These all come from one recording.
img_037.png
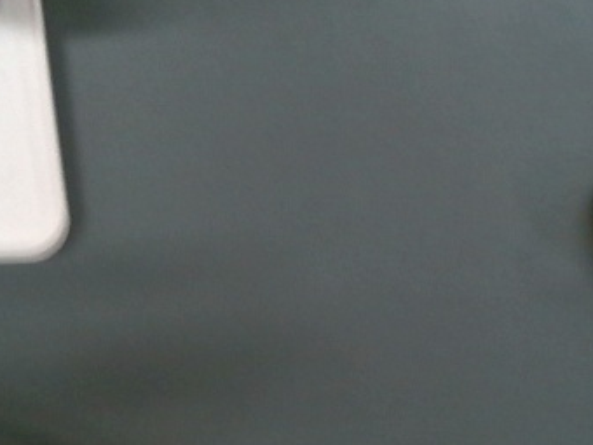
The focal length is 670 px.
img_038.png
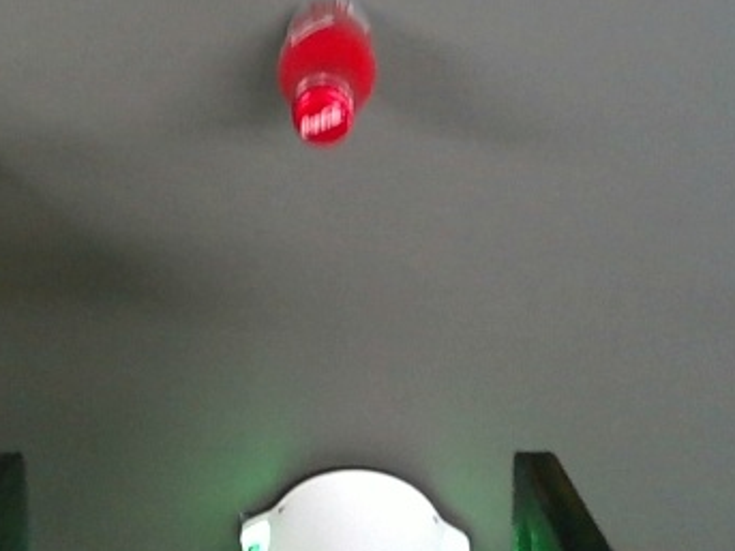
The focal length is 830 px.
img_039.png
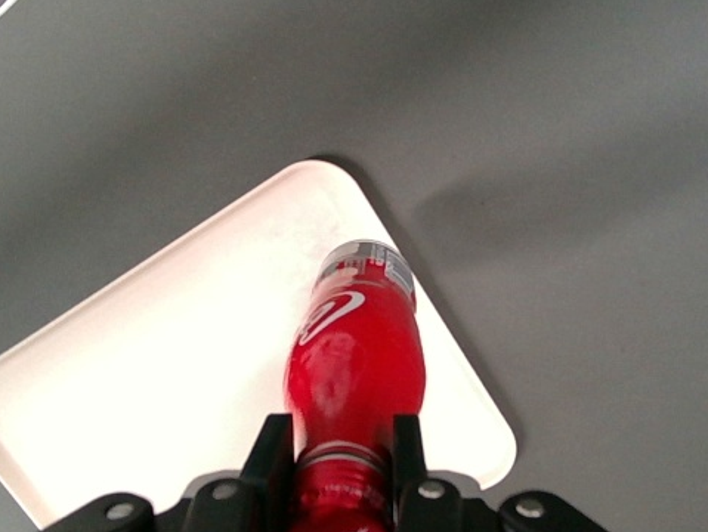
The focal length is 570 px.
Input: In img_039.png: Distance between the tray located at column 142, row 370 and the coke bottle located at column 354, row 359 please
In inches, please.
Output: About 11.8 inches.
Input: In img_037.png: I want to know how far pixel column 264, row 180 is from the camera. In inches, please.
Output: I'd estimate 19.4 inches.
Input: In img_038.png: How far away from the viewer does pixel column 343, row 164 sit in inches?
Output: Maybe 22.2 inches.
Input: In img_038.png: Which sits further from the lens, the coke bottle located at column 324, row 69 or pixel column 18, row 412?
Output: Pixel column 18, row 412 is deeper.
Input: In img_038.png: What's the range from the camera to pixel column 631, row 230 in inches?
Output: 23.5 inches or so.
